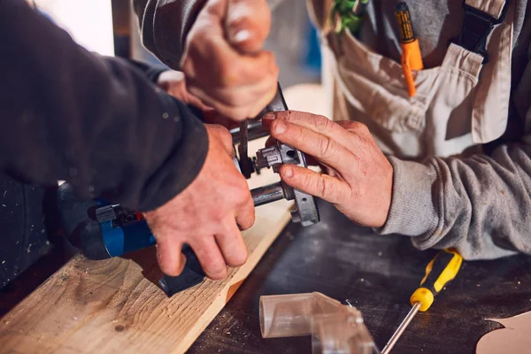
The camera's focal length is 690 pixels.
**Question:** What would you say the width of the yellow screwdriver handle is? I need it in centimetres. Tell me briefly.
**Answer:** The yellow screwdriver handle: about 2.8 centimeters.

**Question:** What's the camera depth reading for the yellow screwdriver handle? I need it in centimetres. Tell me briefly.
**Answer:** Depth: 79.1 centimeters.

